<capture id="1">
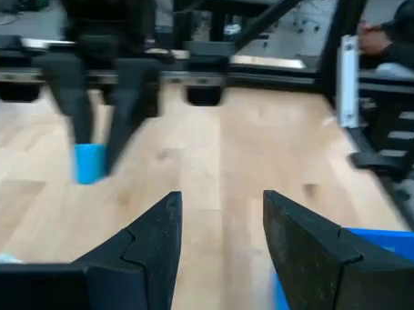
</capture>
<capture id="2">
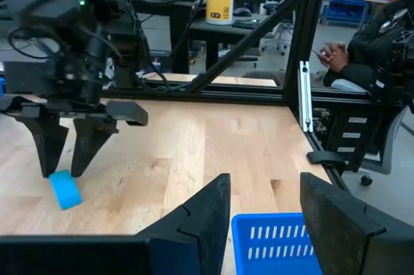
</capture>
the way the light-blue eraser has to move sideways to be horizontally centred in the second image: right.
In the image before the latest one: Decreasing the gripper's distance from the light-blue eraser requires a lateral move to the left.
